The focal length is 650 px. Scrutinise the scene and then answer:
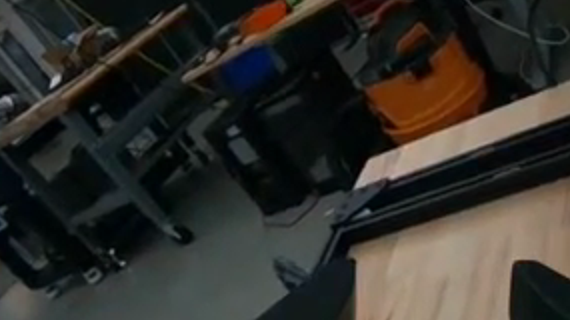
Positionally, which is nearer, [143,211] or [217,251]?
[217,251]

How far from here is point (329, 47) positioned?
10.997 ft

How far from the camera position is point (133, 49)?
12.589 feet

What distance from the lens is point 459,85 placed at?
2556 mm

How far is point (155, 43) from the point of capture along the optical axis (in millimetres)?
4162

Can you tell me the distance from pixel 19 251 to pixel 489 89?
9.881 ft

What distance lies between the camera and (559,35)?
2810 millimetres

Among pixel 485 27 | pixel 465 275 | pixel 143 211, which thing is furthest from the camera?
pixel 143 211

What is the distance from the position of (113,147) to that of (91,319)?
0.923m

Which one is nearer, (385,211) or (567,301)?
(567,301)

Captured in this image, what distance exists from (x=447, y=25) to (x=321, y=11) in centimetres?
53.6

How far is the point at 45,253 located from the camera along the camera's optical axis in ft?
13.553

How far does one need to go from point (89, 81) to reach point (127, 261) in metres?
1.106

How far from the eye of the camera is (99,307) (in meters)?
3.691

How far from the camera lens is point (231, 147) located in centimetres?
317.7

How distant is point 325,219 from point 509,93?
98.1 centimetres

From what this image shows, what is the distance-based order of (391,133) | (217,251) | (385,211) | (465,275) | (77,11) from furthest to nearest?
(77,11), (217,251), (391,133), (385,211), (465,275)

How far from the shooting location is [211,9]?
4853 millimetres

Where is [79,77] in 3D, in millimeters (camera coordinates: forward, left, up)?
(3821, 1121, 457)

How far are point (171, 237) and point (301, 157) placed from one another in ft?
3.582

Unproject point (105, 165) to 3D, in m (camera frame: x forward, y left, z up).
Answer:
(3.604, 0.931, -0.030)

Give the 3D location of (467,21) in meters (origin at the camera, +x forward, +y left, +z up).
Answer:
(2.792, -0.804, 0.615)

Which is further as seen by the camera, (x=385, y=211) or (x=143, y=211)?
(x=143, y=211)
